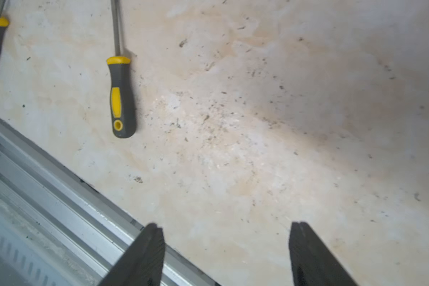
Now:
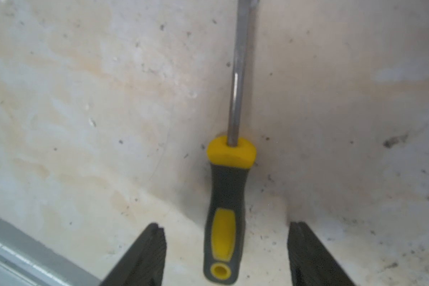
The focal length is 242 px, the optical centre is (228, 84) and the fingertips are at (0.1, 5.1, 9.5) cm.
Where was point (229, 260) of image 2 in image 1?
[120, 116]
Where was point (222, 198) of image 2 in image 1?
[114, 82]
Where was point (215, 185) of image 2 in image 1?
[111, 76]
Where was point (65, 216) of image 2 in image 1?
[58, 128]
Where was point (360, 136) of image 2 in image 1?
[169, 44]
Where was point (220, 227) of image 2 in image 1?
[114, 97]
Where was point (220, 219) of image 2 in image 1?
[114, 93]
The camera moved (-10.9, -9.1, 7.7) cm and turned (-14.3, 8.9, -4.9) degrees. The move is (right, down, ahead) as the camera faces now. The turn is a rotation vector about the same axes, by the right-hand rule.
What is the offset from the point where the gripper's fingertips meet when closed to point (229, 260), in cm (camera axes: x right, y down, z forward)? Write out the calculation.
Match in image 1: (120, 116)
Lens distortion: small
Corrected for the turn = (120, 116) rotated by (14.3, -8.9, 4.9) degrees = (71, 43)
Disparity in y = 43 - 260 = -217 px
Pixels from centre = 43 - 84 = -41 px
Depth = (focal length * move down - pixels from centre * move ahead) / disparity = (242 * (-9.1) - (-41) * 7.7) / (-217) = (-2202.2 - (-315.7)) / (-217) = -1886.5 / (-217) = 8.7 cm
Right of the camera ≈ 0.0 cm
Down from the camera ≈ 5.9 cm
Offset = (right, down, depth) - fingertips = (0.0, 5.9, 8.7) - (0.1, 5.1, 9.5) = (-0.1, 0.8, -0.8) cm
Between the fingers? yes
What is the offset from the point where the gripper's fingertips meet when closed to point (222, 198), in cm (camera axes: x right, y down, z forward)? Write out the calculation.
Match in image 1: (114, 82)
Lens distortion: small
Corrected for the turn = (114, 82) rotated by (14.3, -8.9, 4.9) degrees = (61, 4)
Disparity in y = 4 - 198 = -194 px
Pixels from centre = 4 - 84 = -80 px
Depth = (focal length * move down - pixels from centre * move ahead) / disparity = (242 * (-9.1) - (-80) * 7.7) / (-194) = (-2202.2 - (-616)) / (-194) = -1586.2 / (-194) = 8.2 cm
Right of the camera ≈ -0.2 cm
Down from the camera ≈ 3.6 cm
Offset = (right, down, depth) - fingertips = (-0.2, 3.6, 8.2) - (0.1, 5.1, 9.5) = (-0.3, -1.5, -1.3) cm
Between the fingers? no
